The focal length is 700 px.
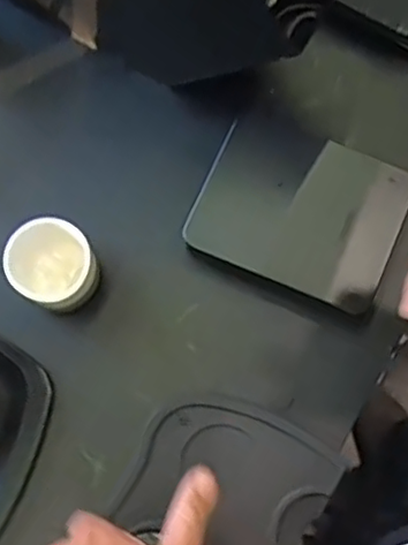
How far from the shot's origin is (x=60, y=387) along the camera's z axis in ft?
1.833

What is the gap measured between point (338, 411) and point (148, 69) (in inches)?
13.24

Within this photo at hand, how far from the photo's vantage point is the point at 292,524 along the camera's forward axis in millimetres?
516

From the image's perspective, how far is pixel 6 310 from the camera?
0.585 meters

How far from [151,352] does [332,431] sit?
15.8cm

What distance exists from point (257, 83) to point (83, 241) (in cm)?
20.2

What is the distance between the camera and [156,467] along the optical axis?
21.13 inches

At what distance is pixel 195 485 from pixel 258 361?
149mm

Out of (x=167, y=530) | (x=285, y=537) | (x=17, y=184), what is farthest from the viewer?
(x=17, y=184)

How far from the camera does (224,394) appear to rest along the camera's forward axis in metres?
0.549

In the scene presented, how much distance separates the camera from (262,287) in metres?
0.575

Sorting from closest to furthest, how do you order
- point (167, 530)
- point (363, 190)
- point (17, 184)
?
point (167, 530), point (363, 190), point (17, 184)

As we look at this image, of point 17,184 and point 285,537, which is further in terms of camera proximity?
point 17,184

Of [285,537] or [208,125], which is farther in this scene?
[208,125]

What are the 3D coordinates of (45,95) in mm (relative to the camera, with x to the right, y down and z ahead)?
(-144, -162, 650)

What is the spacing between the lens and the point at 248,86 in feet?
1.944

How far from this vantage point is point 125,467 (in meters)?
0.538

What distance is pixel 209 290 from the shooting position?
0.581 m

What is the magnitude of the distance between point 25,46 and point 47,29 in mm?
26

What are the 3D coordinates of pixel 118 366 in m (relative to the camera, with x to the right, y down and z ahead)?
(-0.069, 0.077, 0.564)

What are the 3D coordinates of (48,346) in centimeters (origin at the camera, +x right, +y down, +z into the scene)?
(-12.5, 6.0, 56.9)

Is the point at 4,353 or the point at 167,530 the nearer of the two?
the point at 167,530

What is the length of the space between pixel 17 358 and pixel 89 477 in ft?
0.364
